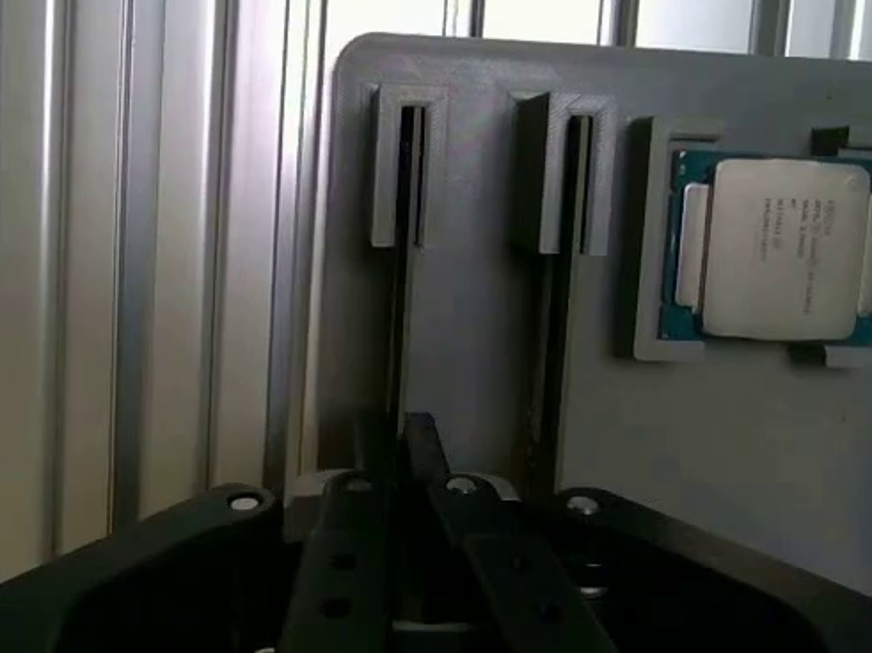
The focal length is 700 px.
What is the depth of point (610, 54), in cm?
17.0
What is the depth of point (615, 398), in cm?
17.5
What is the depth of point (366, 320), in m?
0.174
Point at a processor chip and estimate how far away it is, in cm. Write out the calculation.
Location: (775, 240)
Edges: (771, 340), (780, 159)
Span in pixels = sqrt((780 - 771)^2 + (340 - 159)^2) = 181 px
Physical span: about 4.2 cm
Distance = focal length * physical span / span in pixels = 700 * 4.2 / 181 = 16.2 cm
